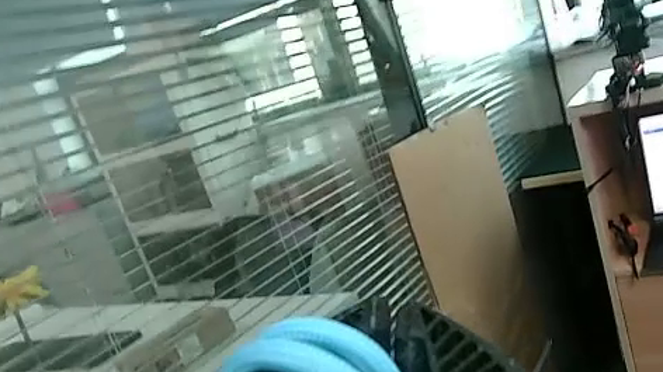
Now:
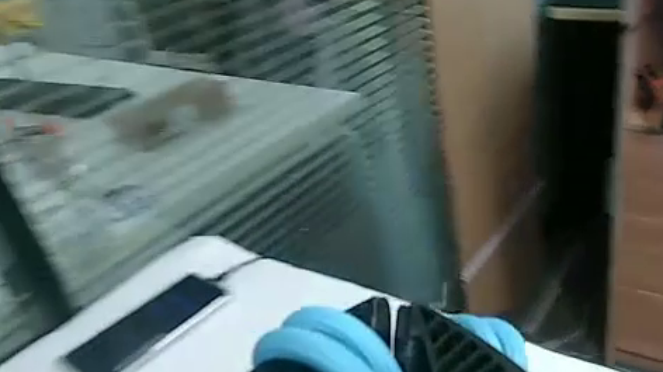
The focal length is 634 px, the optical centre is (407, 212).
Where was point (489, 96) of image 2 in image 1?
[481, 267]
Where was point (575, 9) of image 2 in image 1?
[544, 176]
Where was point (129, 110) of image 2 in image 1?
[137, 351]
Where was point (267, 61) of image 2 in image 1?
[268, 277]
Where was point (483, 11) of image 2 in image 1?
[458, 194]
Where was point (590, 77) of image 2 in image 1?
[574, 232]
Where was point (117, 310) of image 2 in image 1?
out of view
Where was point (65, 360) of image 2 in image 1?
out of view
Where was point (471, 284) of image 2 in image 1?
out of view
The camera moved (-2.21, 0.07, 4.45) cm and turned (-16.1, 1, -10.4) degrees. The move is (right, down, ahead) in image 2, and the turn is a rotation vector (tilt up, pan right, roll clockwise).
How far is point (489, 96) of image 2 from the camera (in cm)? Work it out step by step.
In image 1: (481, 267)
Lens distortion: small
With the camera's turn undone = (481, 267) rotated by (16.1, -1, 10.4) degrees = (476, 100)
Shift in x = 476 - 489 = -13 px
Pixels from centre = 476 - 407 = 69 px
Depth = (focal length * move right - pixels from centre * move ahead) / shift = (634 * (-2.21) - 69 * 4.45) / (-13) = (-1401.14 - 307.05) / (-13) = -1708.19 / (-13) = 131.4 cm
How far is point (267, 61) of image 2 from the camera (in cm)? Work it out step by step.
In image 1: (268, 277)
Lens distortion: small
With the camera's turn undone = (268, 277) rotated by (16.1, -1, 10.4) degrees = (261, 70)
Shift in y = 70 - 61 = 9 px, too small to triangulate
Estimated depth ≈ 87.7 cm
